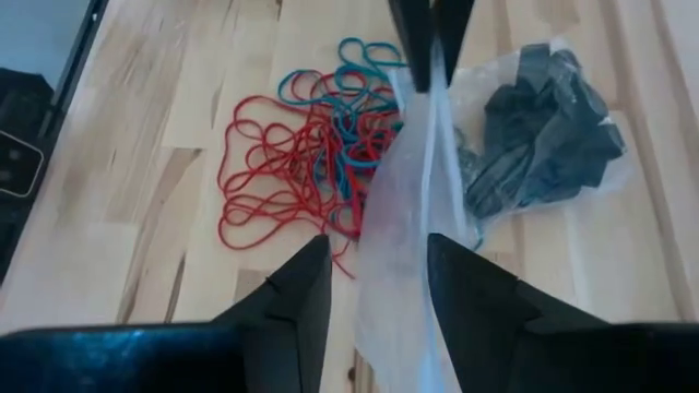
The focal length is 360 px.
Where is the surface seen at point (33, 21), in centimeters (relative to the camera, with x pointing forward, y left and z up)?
(36.5, 32.6, 17.9)

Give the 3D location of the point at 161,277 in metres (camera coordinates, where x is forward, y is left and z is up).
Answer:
(0.279, 0.148, -0.065)

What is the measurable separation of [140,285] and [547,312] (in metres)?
0.30

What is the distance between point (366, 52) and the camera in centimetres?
34.4

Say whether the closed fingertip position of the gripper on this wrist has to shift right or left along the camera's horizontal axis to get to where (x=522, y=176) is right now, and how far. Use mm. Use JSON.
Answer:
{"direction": "right", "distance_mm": 122}

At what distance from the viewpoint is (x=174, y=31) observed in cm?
35.8

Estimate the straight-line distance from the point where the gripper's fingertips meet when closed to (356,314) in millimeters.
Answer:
176

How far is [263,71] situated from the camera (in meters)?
0.34

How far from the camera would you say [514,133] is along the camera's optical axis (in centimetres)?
27.9

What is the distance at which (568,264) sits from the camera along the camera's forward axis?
0.919ft

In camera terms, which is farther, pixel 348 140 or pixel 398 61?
pixel 398 61

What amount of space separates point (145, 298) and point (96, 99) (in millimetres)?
197

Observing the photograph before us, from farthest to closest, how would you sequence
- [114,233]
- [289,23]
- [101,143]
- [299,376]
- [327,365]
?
[289,23], [101,143], [114,233], [327,365], [299,376]

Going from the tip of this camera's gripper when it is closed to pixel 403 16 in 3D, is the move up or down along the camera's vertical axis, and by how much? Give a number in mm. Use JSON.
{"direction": "up", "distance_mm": 74}

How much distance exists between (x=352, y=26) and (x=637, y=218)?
0.31 m

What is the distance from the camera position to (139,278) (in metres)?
0.28

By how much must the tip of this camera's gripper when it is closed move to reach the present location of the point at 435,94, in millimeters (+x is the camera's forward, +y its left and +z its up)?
(9, -18, 52)

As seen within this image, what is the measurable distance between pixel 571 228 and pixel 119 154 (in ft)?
1.29

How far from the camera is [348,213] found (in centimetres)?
29.2

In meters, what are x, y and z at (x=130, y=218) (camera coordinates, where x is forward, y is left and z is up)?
(0.294, 0.182, -0.020)

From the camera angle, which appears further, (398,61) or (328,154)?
(398,61)

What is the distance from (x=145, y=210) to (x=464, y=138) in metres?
0.28

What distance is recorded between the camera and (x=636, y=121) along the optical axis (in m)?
0.32

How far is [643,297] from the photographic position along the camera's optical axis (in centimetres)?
27.1

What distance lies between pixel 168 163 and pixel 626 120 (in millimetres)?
414

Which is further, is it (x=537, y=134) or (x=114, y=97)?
(x=114, y=97)

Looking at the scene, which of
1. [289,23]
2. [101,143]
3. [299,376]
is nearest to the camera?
[299,376]
